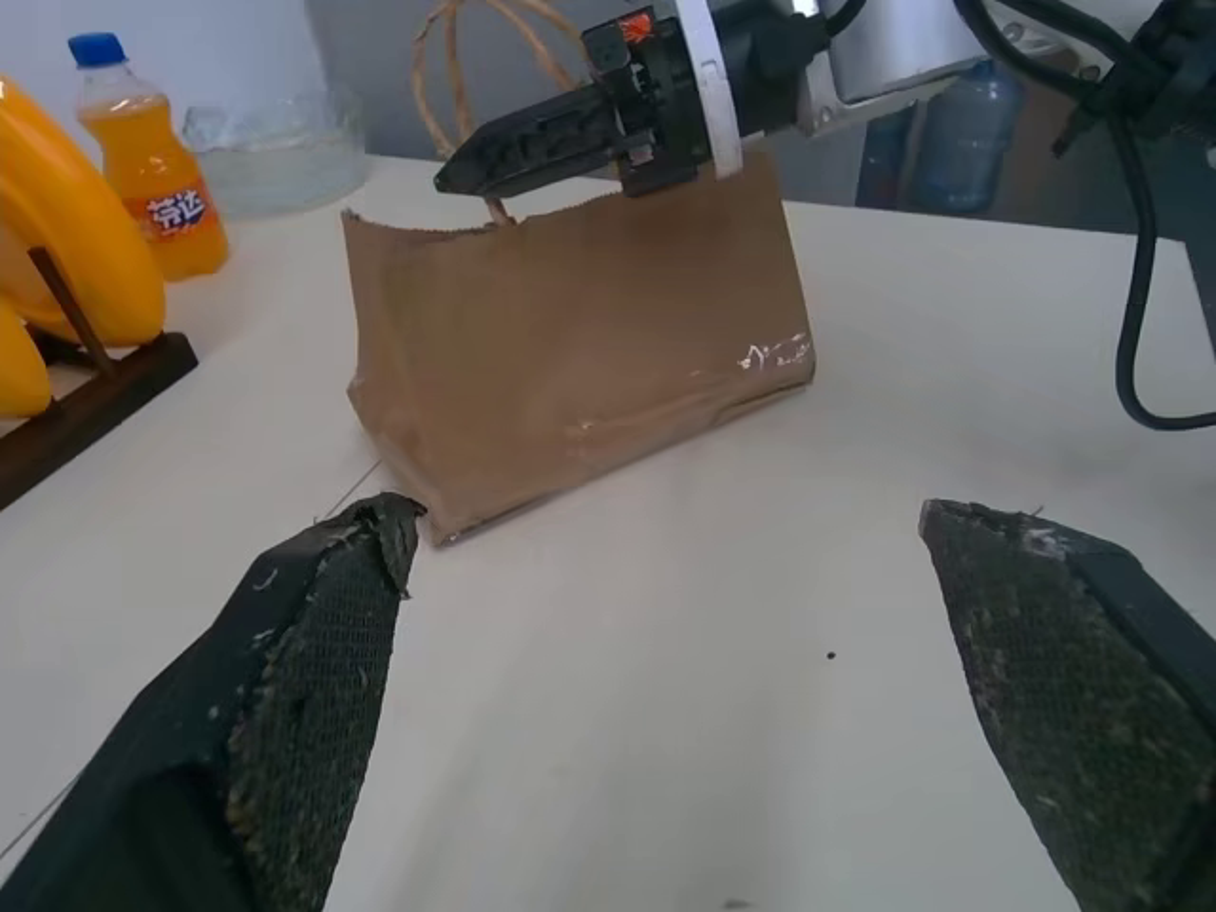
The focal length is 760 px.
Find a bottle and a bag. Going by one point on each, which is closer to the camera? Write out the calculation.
Bottle: pixel (154, 171), depth ≈ 50.8 cm
Bag: pixel (542, 350), depth ≈ 32.0 cm
Depths: 32.0 < 50.8
Closer to the camera: bag
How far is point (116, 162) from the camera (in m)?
0.50
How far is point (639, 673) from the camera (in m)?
0.28
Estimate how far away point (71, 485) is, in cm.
38.1
